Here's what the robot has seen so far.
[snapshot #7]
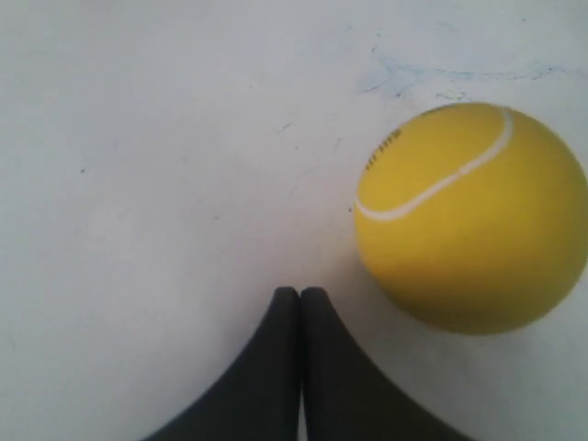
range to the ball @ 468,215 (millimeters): 99
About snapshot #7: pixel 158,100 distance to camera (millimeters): 154
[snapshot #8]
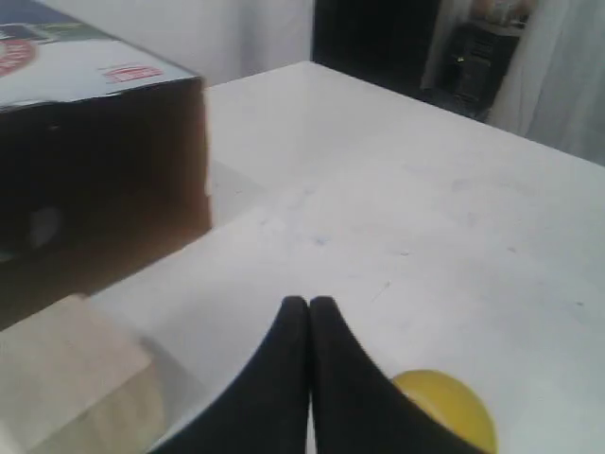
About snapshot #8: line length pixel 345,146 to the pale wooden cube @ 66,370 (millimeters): 389
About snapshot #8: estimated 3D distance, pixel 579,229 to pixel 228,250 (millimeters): 325
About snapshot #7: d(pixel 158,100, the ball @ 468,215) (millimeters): 106
